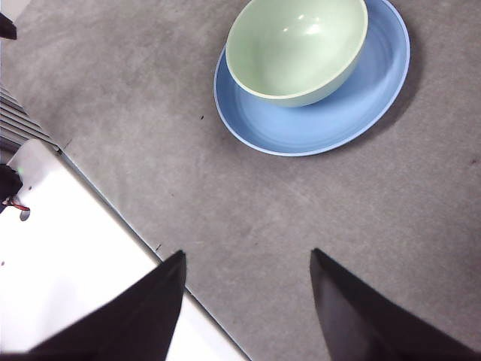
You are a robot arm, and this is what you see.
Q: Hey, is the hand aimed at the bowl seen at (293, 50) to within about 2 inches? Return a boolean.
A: False
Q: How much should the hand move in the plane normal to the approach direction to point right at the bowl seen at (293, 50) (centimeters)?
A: 5.2 centimeters to the right and 6.9 centimeters up
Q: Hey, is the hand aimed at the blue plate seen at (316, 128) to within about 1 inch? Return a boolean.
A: False
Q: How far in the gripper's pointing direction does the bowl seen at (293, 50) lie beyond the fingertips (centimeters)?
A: ~30.2 centimeters
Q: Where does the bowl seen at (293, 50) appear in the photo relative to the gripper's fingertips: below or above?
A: Above
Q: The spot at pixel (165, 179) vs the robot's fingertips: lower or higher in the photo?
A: Higher
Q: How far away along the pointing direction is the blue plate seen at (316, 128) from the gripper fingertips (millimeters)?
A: ~237 millimeters
